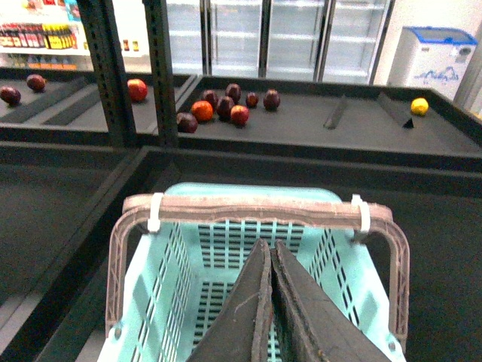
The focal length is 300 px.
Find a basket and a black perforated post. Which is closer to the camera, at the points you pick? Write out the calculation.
Basket: pixel (186, 265), depth ≈ 53.7 cm
Black perforated post: pixel (96, 11), depth ≈ 69.3 cm
Depths: 53.7 < 69.3
Closer to the camera: basket
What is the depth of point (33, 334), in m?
0.447
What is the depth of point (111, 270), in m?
0.288
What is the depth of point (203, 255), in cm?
57.4
